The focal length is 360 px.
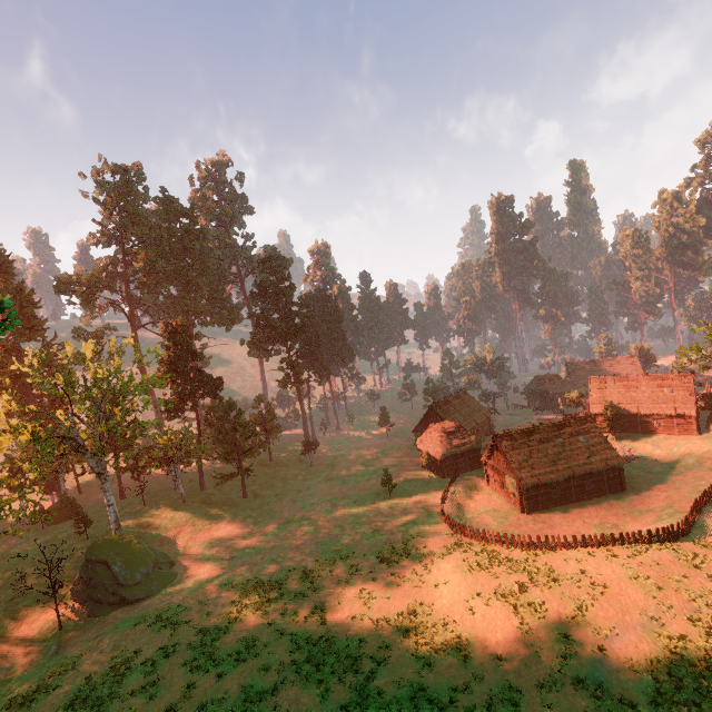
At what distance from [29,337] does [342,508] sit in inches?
2220

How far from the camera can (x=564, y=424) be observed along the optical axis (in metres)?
42.5

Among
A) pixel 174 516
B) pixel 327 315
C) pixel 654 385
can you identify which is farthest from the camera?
pixel 327 315

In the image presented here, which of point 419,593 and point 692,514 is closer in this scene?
point 419,593

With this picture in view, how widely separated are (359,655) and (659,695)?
15.6 m

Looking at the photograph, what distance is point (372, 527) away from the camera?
1519 inches

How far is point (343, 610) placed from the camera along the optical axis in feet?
88.2

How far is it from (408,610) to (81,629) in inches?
1070

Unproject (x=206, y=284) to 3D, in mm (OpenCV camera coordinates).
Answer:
(-26335, -12629, 62656)

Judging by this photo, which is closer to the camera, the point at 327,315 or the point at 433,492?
the point at 433,492

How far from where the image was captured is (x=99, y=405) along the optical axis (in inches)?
1462

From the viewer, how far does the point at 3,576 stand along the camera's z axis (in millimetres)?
35688

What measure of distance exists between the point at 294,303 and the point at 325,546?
1608 inches

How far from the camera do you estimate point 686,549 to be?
25.5 metres

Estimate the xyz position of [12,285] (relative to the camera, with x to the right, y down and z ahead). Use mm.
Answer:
(-52180, -10740, 54125)

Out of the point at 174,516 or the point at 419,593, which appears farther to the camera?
the point at 174,516

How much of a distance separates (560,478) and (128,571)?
1734 inches

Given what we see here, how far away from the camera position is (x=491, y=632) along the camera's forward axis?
22.3 metres

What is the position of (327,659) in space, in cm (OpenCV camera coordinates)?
(-181, 1931, 2267)

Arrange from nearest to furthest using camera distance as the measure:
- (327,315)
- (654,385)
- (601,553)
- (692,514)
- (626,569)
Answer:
1. (626,569)
2. (601,553)
3. (692,514)
4. (654,385)
5. (327,315)

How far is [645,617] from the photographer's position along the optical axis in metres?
20.8

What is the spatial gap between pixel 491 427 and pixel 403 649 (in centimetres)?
4739

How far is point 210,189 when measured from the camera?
74.4m
